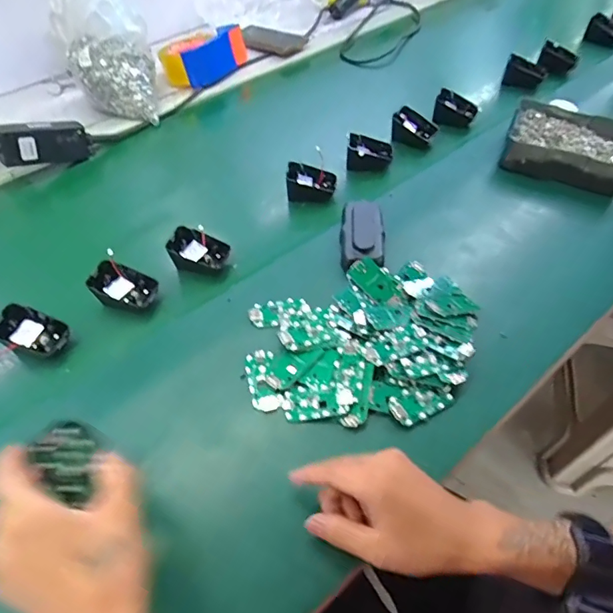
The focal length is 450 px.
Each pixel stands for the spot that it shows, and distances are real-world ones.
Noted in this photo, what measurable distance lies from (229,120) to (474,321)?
61.8cm

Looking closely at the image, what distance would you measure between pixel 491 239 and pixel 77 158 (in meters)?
0.612

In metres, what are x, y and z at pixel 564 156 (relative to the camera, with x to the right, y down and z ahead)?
(0.342, -0.199, 0.599)

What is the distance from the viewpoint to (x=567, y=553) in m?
0.316

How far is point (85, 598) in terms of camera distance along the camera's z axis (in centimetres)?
24.7

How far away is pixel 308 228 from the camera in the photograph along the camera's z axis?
2.097ft

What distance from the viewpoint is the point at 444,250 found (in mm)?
559

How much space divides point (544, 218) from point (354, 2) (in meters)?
0.729

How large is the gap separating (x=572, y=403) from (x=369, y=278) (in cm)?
81.1

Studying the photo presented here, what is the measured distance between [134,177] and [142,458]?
1.798 feet

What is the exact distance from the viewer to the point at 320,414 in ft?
1.348

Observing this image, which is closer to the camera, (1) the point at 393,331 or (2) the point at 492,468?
(1) the point at 393,331

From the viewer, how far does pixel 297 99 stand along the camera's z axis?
928 mm

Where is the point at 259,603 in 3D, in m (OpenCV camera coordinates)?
(-0.038, 0.244, 0.360)

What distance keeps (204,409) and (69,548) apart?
0.593 feet

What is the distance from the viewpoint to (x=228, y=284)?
51.4 centimetres

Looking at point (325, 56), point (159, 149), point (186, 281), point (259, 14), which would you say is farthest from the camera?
point (259, 14)

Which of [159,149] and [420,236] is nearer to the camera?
[420,236]

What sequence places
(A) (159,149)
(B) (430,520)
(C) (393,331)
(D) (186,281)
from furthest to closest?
(A) (159,149), (D) (186,281), (C) (393,331), (B) (430,520)

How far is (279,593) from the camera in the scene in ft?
1.185

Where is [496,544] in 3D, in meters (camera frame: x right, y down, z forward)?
(0.135, 0.169, 0.312)

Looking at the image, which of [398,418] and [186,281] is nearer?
[398,418]

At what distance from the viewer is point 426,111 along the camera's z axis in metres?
1.015
